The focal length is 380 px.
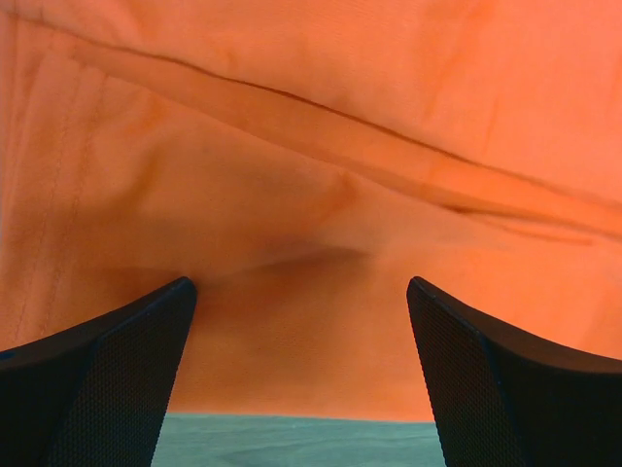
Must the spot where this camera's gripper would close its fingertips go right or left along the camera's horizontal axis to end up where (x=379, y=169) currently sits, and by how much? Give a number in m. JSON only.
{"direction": "right", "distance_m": 0.034}

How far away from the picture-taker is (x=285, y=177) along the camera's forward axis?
0.146 m

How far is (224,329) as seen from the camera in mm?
161

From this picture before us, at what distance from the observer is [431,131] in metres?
0.158

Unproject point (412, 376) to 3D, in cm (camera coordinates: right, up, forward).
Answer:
(5.1, -7.1, 19.7)

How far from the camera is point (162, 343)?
0.393ft

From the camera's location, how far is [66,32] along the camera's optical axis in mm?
117

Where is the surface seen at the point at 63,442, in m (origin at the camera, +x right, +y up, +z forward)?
(-0.049, -0.040, 0.074)

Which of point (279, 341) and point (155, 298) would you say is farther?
point (279, 341)

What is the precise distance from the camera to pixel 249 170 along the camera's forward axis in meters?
0.143

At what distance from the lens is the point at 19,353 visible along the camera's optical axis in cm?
7.6

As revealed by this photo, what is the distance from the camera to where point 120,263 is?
14.2 centimetres

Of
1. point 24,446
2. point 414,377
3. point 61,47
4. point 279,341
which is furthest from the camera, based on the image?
point 414,377

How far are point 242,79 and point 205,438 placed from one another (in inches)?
6.18

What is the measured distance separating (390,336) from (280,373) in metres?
0.055

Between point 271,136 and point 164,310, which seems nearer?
point 164,310

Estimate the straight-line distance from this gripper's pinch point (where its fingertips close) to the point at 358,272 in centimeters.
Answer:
3.3

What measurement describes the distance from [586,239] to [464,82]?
114 millimetres

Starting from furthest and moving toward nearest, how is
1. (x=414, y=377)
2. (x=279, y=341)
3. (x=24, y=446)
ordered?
(x=414, y=377) → (x=279, y=341) → (x=24, y=446)

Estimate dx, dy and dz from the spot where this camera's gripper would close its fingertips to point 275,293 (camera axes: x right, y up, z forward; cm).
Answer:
(-1.0, -0.5, 1.3)

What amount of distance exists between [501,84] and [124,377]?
0.572ft

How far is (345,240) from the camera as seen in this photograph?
16.0 centimetres

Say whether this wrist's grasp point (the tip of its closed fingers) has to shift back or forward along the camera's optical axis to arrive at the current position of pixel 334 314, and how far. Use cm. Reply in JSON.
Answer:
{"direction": "forward", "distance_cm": 2.3}

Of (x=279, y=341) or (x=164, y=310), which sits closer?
(x=164, y=310)

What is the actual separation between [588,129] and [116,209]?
0.210m

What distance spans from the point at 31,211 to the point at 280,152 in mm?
89

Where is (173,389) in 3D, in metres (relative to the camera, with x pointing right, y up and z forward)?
(-0.060, -0.064, 0.161)
